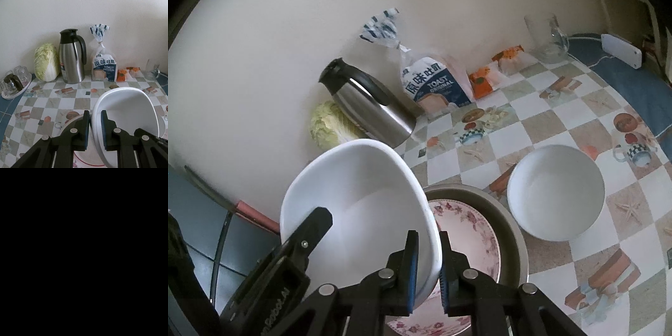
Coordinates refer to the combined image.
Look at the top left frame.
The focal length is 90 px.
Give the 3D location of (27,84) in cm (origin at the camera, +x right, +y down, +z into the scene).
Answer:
(-36.3, -0.2, 50.6)

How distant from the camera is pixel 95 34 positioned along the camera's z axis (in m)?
0.41

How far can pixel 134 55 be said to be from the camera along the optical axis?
499 millimetres

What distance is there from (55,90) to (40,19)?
43.8 centimetres

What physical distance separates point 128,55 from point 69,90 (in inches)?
15.94

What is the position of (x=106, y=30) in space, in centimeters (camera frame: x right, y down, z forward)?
(11.4, -29.0, 43.3)

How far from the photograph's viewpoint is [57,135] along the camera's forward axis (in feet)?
0.90

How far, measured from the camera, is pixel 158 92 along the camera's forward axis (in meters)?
0.38

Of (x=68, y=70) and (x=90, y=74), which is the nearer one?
(x=68, y=70)

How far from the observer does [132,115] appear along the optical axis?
13.8cm

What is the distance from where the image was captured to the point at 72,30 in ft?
1.17

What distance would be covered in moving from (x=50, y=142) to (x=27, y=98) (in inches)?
18.11

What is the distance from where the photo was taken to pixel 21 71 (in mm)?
511

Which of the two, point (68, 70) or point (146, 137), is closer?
point (146, 137)

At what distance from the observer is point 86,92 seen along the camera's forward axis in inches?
16.88

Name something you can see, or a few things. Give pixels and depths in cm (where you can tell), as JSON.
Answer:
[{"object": "large white bowl", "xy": [128, 111], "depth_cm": 14.2}, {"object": "cabbage", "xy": [46, 62], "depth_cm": 43.0}, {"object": "drinking glass", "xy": [152, 70]}, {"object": "steel thermos jug", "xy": [72, 56], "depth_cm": 42.2}]

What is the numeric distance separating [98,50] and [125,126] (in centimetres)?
37.8
